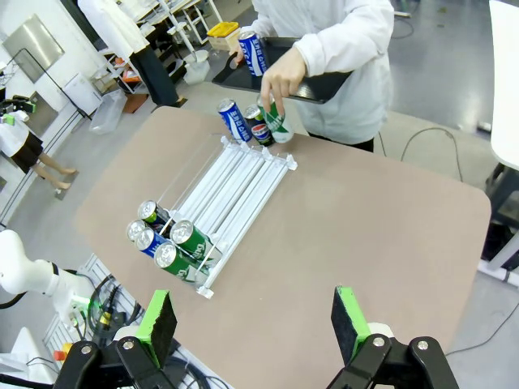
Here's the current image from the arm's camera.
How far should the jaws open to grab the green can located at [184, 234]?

4.8 cm

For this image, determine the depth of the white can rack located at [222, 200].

73.2 cm

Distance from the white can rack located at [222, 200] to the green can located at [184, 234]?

20.4 cm

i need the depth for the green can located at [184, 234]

54.4 cm

